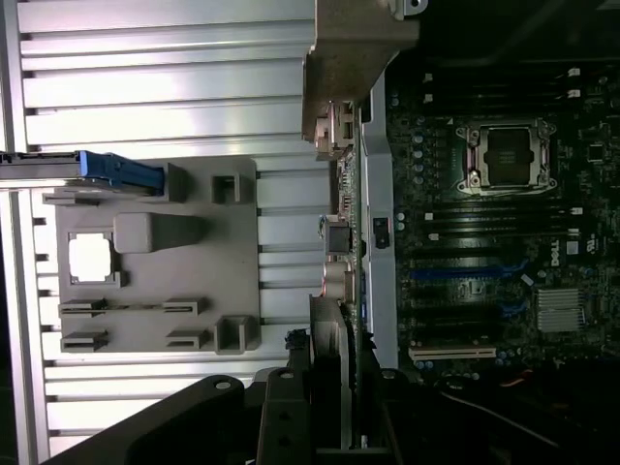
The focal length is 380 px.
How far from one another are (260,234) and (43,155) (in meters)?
0.209

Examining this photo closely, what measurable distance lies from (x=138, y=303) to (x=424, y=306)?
30.6cm

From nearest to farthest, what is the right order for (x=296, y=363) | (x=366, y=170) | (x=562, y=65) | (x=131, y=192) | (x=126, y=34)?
(x=296, y=363) → (x=366, y=170) → (x=131, y=192) → (x=562, y=65) → (x=126, y=34)

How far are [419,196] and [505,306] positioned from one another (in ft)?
0.475

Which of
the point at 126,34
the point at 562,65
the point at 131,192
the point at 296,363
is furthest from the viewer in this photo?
the point at 126,34

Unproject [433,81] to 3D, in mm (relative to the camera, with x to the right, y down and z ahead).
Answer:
(124, -155, 377)

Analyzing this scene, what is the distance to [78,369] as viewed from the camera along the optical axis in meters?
0.427

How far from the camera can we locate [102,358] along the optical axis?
42.5 cm

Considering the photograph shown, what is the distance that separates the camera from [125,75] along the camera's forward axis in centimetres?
41.0

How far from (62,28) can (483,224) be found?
496 millimetres

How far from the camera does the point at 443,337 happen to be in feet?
1.296

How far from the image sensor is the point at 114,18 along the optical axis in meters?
0.407

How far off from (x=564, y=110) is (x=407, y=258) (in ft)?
0.717

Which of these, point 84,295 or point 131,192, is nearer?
point 131,192

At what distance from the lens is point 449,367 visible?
394mm

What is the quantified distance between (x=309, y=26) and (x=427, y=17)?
0.158 metres

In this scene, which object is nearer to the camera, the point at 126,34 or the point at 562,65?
the point at 562,65

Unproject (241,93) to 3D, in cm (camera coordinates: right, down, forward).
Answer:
(-7.2, -15.4, 40.6)

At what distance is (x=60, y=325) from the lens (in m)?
0.414

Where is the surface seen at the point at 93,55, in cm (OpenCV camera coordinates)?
(-23.5, -19.8, 41.1)

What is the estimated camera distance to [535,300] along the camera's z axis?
39.0 centimetres

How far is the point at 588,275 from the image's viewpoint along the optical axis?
1.263 ft

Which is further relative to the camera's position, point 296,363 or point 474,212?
point 474,212
